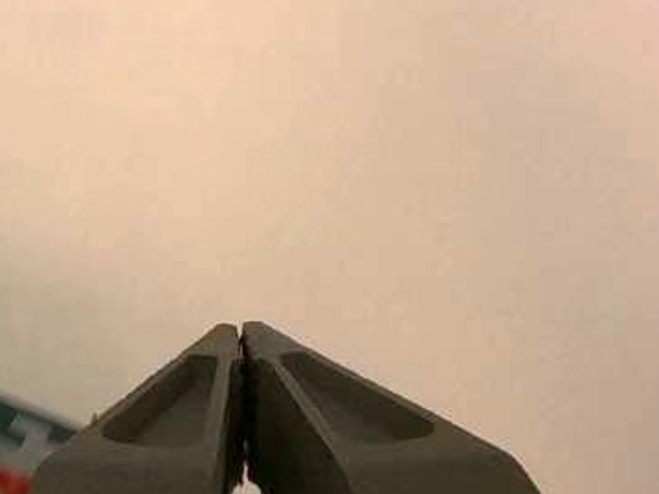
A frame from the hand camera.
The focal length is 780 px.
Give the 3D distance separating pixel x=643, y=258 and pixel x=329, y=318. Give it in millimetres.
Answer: It's about 183 mm.
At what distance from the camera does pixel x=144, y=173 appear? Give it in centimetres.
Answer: Around 44.9 cm.
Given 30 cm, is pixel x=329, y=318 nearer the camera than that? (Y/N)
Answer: N.
